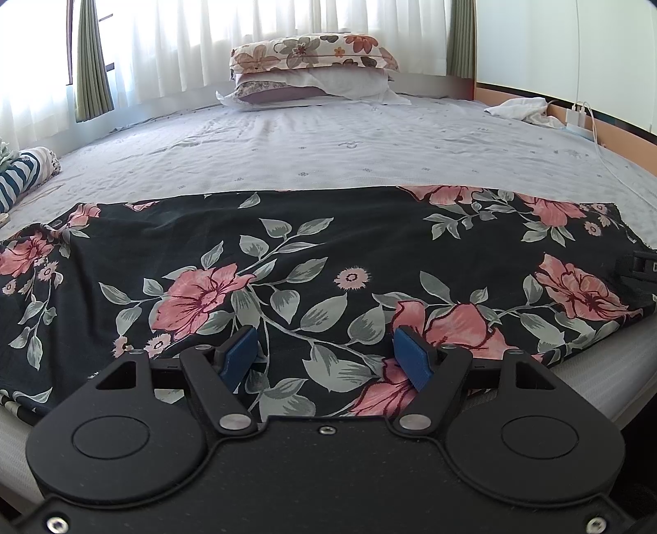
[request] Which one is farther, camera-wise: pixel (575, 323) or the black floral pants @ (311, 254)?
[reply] The black floral pants @ (311, 254) is the more distant one.
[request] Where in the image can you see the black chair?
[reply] I can't see the black chair here.
